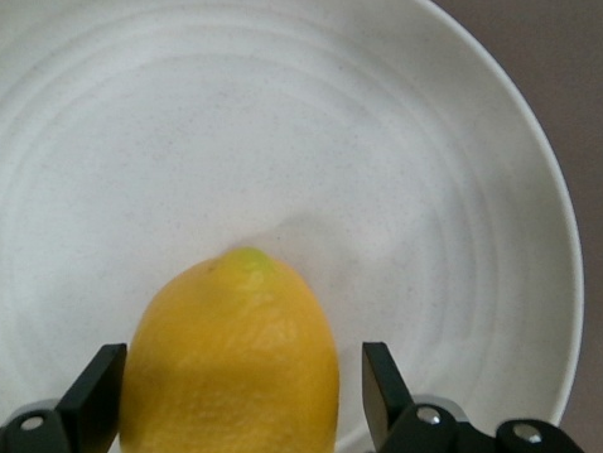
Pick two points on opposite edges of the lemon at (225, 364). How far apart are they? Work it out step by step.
Real size: about 5.6 cm
Endpoints: (126, 364), (337, 364)
Apparent size = 337 - 126 = 211 px
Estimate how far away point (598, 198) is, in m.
0.17
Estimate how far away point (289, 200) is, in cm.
16.2
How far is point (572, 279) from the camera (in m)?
0.14
